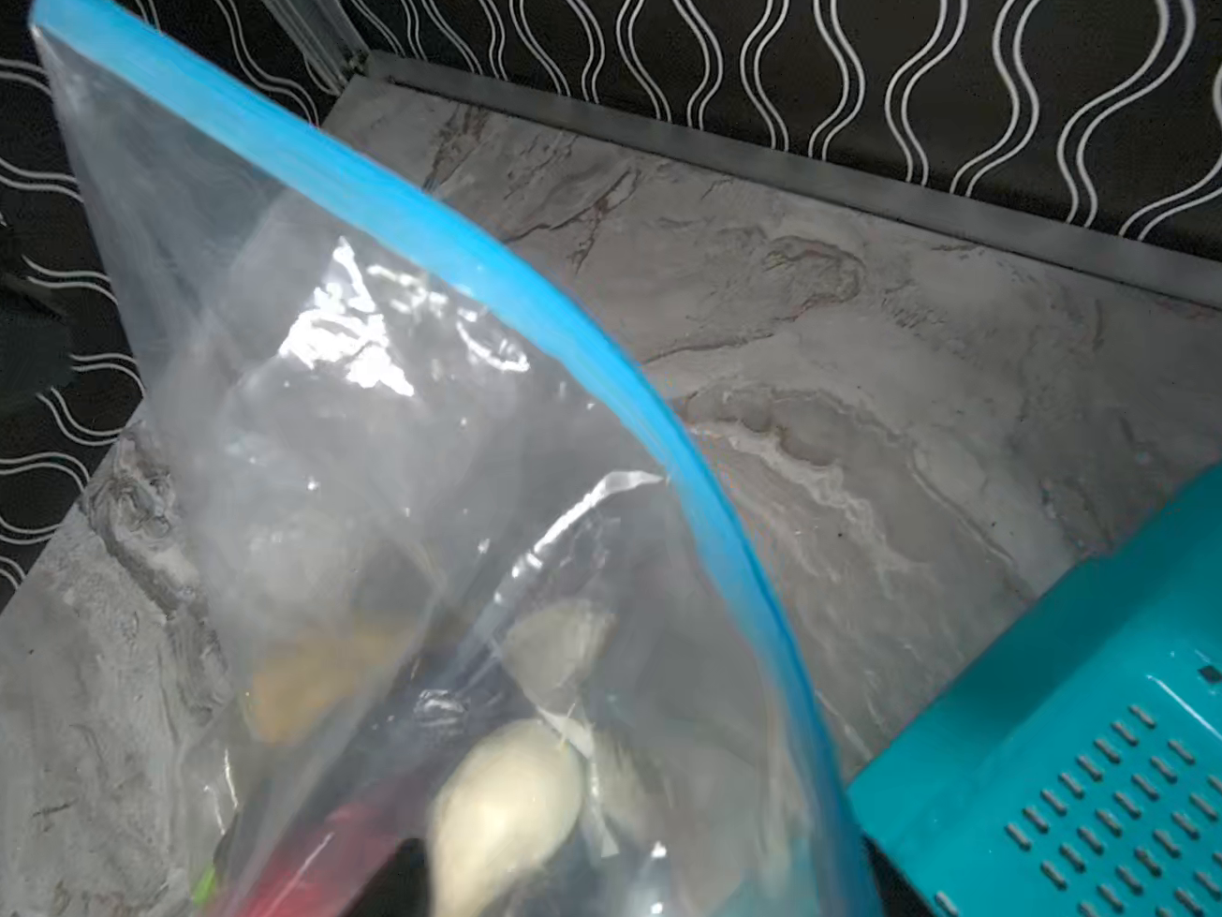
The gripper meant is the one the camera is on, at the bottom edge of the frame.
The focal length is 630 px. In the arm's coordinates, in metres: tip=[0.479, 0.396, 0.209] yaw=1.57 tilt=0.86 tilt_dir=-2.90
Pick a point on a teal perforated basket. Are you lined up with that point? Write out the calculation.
Teal perforated basket: pixel (1217, 809)
Going straight down, the gripper lands at: (747, 803)
Gap right in the picture ≈ 0.166 m
Gap up in the picture ≈ 0.000 m
Picture right, in the arm's axes = (cos(yaw), sin(yaw)) = (cos(1.57), sin(1.57)) = (0.001, 1.000)
Picture up, in the arm's axes = (-sin(yaw), cos(yaw)) = (-1.000, 0.001)
Move = gap right * picture right + gap up * picture up = 0.166 * (0.001, 1.000) + 0.000 * (-1.000, 0.001) = (0.000, 0.166) m
Target = tip + move = (0.479, 0.396) + (0.000, 0.166) = (0.479, 0.562) m
Distance to move = sqrt(0.000^2 + 0.166^2) = 0.166 m
Lined up (within 0.02 m)? 0.166 >= 0.02, so no
